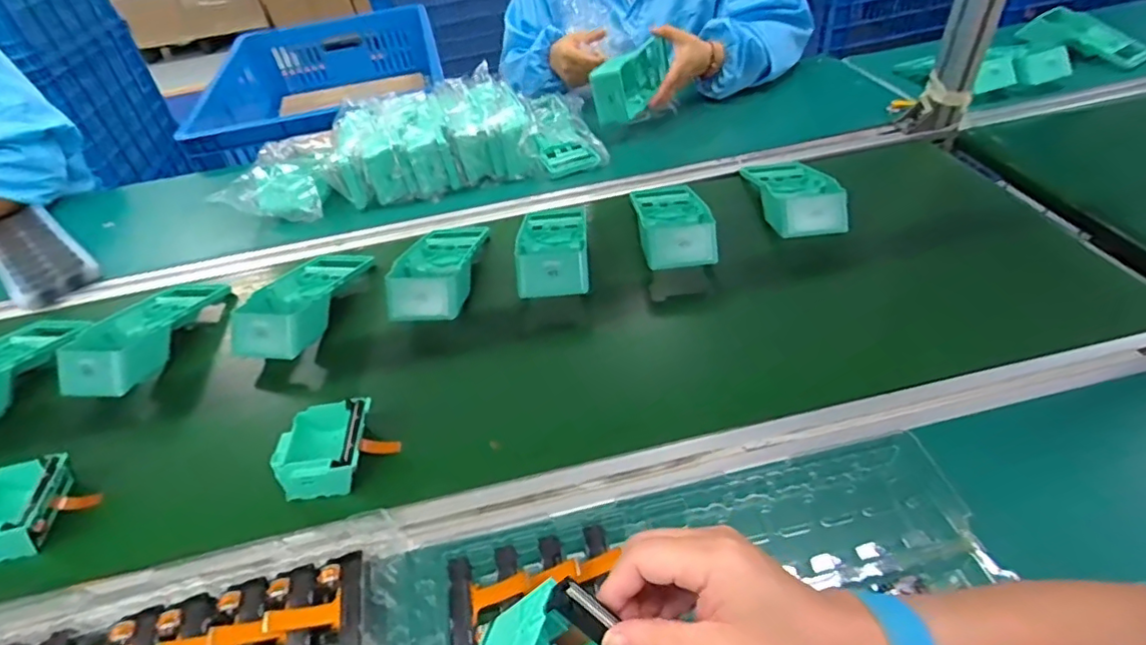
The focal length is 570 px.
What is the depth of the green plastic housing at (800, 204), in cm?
73.1
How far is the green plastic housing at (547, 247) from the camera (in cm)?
68.0
